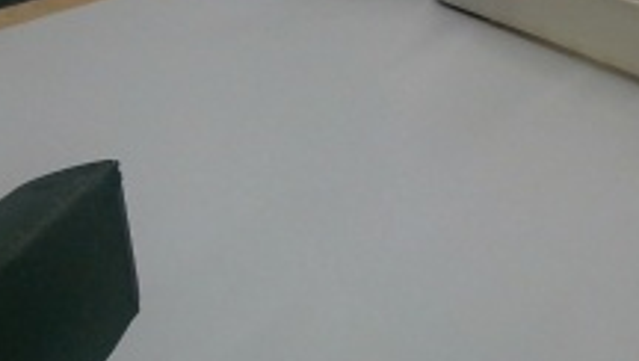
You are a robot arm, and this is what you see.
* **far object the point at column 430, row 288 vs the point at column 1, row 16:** the point at column 1, row 16
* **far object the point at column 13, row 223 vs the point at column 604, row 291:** the point at column 604, row 291
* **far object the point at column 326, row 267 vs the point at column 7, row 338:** the point at column 326, row 267
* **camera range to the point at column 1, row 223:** 76 mm
